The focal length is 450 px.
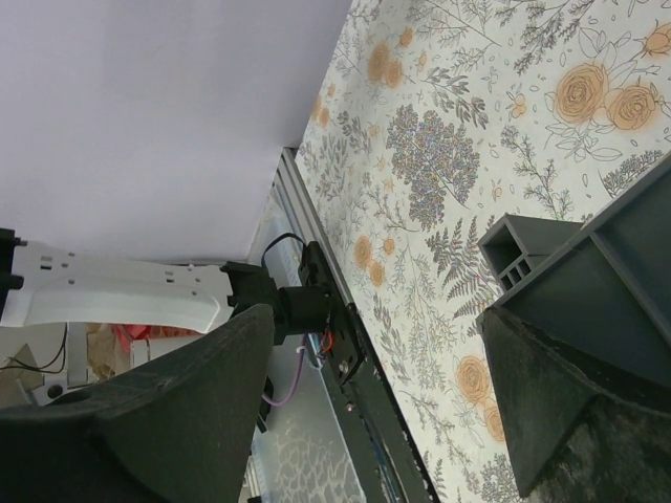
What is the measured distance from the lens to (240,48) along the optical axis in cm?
64.6

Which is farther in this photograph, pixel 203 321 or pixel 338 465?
pixel 338 465

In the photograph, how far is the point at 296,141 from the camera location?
30.90 inches

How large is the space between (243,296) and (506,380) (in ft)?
1.43

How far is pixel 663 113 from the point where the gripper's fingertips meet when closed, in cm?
22.4

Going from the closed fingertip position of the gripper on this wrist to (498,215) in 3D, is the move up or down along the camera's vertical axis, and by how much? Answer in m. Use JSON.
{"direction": "up", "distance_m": 0.049}

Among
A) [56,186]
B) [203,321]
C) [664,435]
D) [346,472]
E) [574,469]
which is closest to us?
[664,435]

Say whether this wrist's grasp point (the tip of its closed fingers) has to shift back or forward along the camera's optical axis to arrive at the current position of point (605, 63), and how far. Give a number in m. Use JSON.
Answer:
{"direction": "forward", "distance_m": 0.128}

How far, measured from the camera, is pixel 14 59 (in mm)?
580

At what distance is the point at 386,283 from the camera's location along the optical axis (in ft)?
1.64

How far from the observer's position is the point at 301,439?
0.69m

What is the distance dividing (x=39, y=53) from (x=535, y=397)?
68.6cm

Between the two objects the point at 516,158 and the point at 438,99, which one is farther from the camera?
the point at 438,99

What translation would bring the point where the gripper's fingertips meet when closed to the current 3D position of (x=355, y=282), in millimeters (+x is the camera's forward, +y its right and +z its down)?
(411, 12, 18)

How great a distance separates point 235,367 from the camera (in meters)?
0.11

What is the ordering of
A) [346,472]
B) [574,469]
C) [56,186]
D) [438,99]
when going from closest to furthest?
1. [574,469]
2. [438,99]
3. [346,472]
4. [56,186]

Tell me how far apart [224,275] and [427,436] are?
0.921ft

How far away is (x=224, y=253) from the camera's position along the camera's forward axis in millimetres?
925

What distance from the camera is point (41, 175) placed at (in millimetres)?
697

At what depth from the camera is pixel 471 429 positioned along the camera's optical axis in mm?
376

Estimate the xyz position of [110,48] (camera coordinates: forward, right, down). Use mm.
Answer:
(600, -280, -255)

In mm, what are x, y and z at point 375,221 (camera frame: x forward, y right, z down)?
(519, 48, -34)

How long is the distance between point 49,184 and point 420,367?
2.004 ft

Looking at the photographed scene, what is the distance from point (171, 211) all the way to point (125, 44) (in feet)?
0.94

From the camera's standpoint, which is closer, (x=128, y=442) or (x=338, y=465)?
(x=128, y=442)

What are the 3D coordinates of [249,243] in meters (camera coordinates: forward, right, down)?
(0.925, -0.169, -0.015)

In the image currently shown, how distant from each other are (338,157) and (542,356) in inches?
21.22
